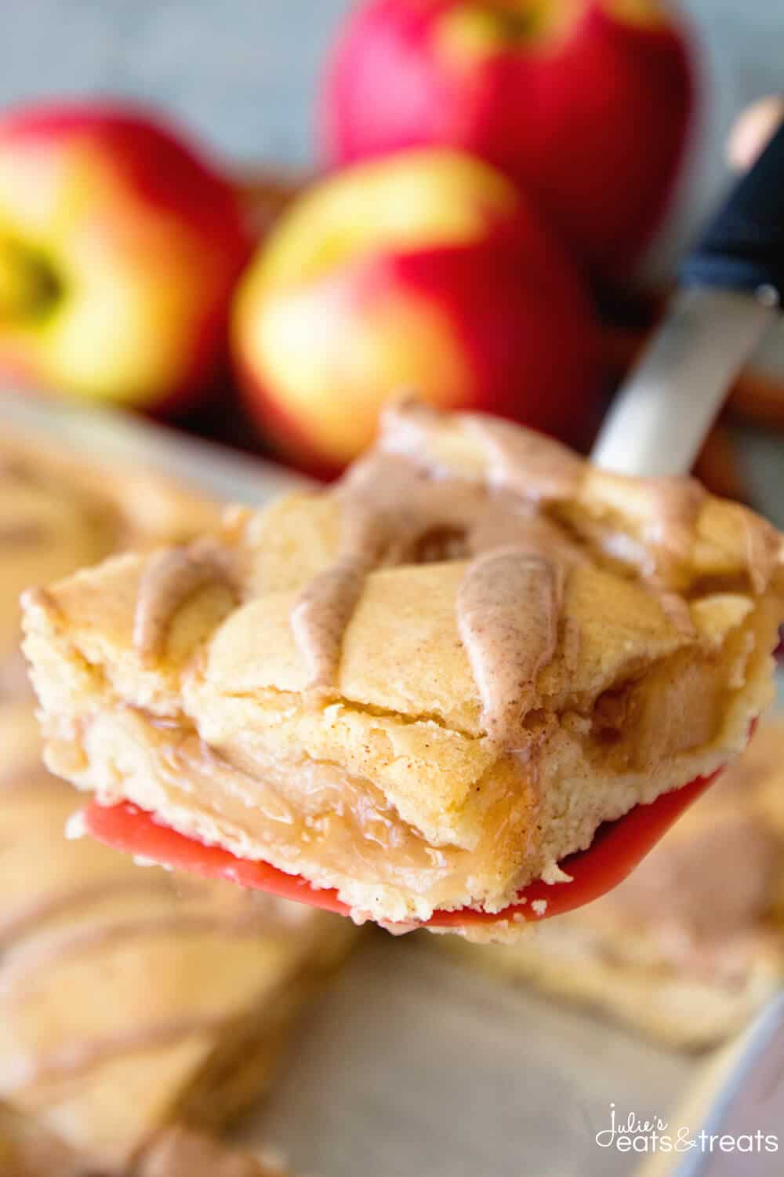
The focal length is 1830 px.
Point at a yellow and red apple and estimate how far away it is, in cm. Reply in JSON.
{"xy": [411, 307], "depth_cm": 37.7}
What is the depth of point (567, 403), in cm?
39.1
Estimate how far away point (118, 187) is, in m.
0.406
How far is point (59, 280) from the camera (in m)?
0.411
